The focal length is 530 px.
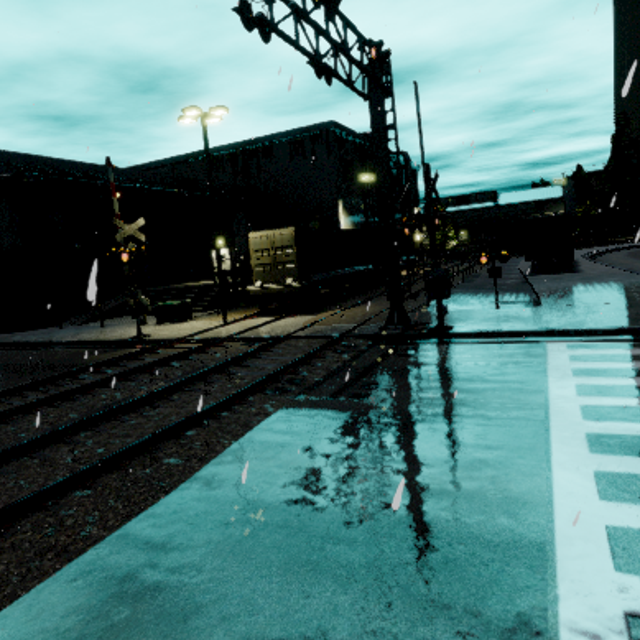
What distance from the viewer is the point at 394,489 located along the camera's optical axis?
696 cm

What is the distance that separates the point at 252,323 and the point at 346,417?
45.3 ft

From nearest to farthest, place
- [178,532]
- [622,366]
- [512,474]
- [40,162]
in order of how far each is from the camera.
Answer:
[178,532] → [512,474] → [622,366] → [40,162]

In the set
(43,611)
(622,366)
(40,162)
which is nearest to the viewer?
(43,611)

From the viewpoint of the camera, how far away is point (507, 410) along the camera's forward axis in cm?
975

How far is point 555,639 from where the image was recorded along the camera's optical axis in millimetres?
4366

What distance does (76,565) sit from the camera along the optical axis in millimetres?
5574

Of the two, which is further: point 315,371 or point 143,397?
point 315,371

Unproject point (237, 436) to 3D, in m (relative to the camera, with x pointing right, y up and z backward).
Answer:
(-1.49, -2.02, -9.27)

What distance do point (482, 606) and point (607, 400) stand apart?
20.9ft

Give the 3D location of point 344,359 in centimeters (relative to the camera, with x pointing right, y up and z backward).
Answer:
(59, -106, -1498)

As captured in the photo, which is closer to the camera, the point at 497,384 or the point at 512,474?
the point at 512,474

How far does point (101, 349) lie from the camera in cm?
2109

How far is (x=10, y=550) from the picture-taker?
5.67 metres

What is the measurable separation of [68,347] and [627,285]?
80.7ft

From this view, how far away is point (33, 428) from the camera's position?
10529mm

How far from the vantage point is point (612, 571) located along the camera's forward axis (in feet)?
16.9

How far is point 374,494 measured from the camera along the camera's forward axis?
270 inches

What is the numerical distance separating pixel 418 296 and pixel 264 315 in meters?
8.00

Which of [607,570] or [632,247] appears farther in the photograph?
[632,247]

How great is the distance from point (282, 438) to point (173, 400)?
3717 millimetres

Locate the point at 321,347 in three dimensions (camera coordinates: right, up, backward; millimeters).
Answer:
(-44, -781, -15569)

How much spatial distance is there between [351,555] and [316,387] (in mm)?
6801
